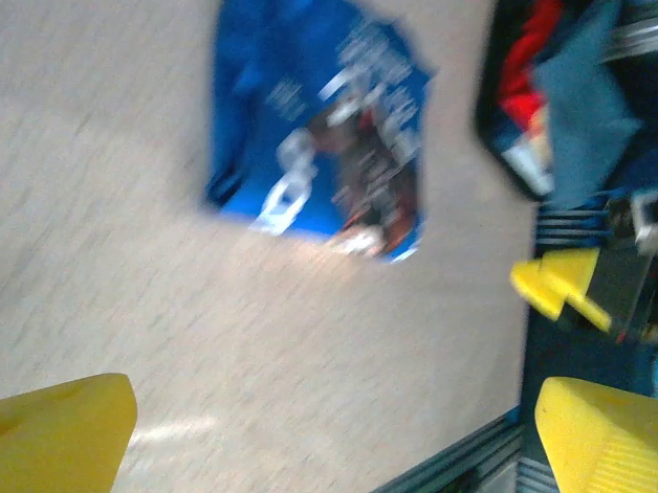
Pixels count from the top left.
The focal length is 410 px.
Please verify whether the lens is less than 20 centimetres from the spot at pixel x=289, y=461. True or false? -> False
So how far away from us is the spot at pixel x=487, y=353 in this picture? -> Approx. 63.5 centimetres
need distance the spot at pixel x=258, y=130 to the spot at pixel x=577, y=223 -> Approx. 71.9 centimetres
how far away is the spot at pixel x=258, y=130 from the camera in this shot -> Approx. 24.7 centimetres
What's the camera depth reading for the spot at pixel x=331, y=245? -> Approx. 36.3 centimetres
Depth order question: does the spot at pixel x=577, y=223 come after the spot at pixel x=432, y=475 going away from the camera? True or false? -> True
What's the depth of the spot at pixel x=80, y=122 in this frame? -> Approx. 21.5 centimetres
